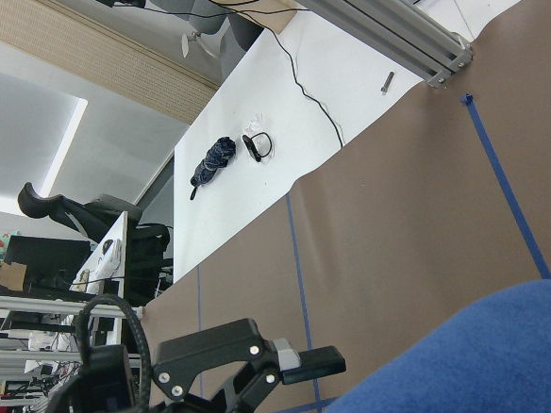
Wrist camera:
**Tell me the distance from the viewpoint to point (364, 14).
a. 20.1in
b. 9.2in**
a

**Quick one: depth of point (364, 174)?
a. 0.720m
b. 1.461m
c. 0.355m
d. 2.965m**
a

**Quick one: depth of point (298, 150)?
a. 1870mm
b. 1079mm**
b

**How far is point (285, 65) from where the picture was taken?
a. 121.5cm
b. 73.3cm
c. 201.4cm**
a

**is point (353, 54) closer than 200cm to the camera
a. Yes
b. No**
a

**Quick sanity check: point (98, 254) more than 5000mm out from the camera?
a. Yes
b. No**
b

